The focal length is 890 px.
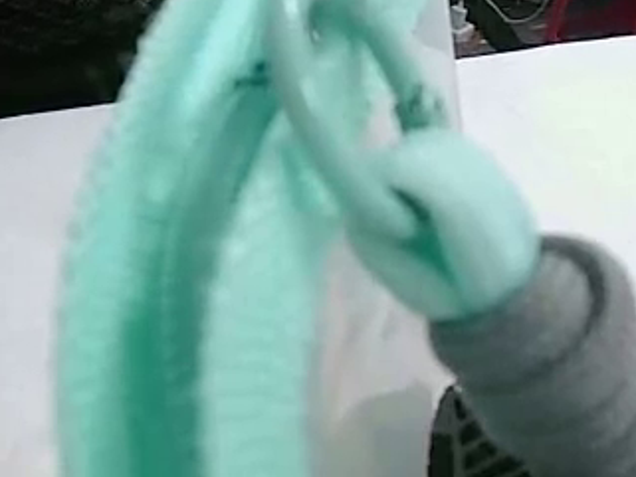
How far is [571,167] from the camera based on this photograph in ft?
1.528

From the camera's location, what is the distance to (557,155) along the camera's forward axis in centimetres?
47.4

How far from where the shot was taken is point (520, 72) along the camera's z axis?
54.5 cm

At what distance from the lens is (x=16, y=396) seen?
32.9cm

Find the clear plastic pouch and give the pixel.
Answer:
[211,264]

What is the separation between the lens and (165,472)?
11.4 centimetres

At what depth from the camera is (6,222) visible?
0.407 meters

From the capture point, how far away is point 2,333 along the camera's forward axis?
1.161ft

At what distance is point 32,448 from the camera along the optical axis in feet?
1.023
